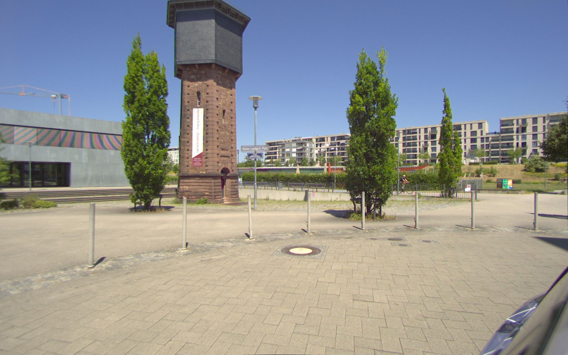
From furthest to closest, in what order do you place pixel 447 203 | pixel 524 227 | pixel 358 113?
pixel 447 203
pixel 358 113
pixel 524 227

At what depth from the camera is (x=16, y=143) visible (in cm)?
3185

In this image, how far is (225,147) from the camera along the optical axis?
90.4ft

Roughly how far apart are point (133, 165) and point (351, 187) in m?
8.07

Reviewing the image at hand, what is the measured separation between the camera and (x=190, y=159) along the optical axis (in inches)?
1046

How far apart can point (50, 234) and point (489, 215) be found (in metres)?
13.5

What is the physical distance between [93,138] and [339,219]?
38018 millimetres

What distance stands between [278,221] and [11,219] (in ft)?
27.3

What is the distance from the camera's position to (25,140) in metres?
32.4

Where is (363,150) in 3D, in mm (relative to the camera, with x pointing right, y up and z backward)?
(2606, 719, -9219)

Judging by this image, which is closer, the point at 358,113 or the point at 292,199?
the point at 358,113

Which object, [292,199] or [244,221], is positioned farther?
[292,199]

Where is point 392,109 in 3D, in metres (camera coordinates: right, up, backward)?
(3.58, 1.97, -9.37)

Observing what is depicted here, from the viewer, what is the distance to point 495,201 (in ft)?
55.5

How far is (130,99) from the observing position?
37.8 feet

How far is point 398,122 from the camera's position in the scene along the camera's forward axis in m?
9.35

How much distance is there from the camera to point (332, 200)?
25.2 metres

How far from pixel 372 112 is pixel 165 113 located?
848cm

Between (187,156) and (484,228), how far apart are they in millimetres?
23548

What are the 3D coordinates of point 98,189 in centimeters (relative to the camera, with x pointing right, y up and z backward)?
(-2011, -161, -3255)

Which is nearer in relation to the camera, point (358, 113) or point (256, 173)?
point (358, 113)

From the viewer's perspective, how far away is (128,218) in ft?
31.0

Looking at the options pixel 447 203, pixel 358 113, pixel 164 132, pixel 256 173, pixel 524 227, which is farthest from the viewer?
pixel 256 173
